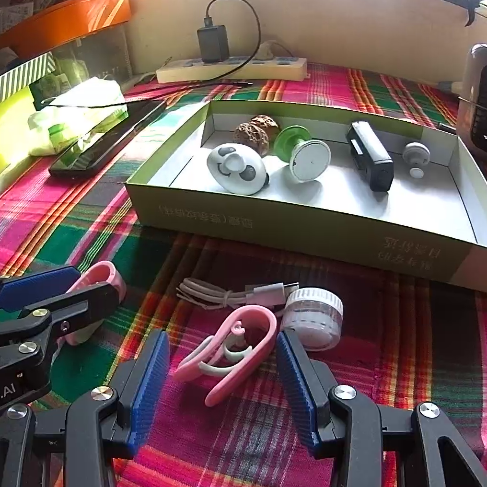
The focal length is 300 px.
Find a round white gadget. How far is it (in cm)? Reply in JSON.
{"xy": [313, 311], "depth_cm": 11.8}
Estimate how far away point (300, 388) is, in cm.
8.1
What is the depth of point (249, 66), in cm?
38.6
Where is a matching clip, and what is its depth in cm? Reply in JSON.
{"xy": [228, 343], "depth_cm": 12.6}
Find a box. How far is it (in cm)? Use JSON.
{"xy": [282, 216], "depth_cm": 14.9}
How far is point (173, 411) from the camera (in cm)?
12.1
